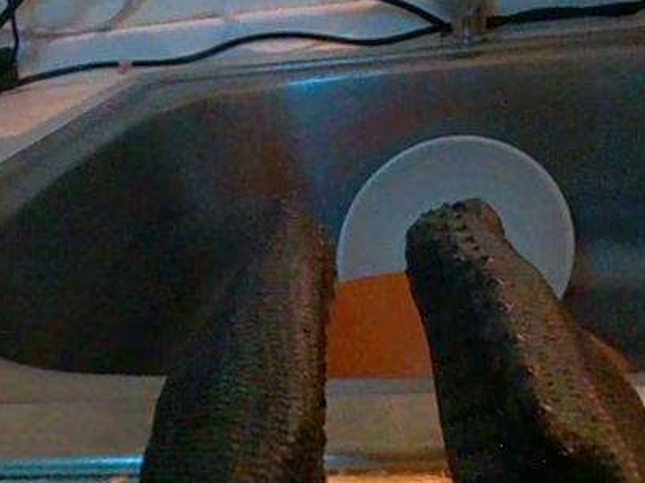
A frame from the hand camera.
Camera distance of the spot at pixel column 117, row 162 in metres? 0.410 meters
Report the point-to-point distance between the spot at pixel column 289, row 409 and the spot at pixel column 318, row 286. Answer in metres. 0.020 meters
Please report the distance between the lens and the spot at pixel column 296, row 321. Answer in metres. 0.071 meters
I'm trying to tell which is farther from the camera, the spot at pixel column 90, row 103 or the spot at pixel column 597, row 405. the spot at pixel column 90, row 103
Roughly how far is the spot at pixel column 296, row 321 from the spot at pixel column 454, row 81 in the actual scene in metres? 0.445 meters
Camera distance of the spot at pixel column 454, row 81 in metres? 0.483 meters
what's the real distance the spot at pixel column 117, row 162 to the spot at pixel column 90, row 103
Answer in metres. 0.099 meters
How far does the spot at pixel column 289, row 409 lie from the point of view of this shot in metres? 0.063 meters
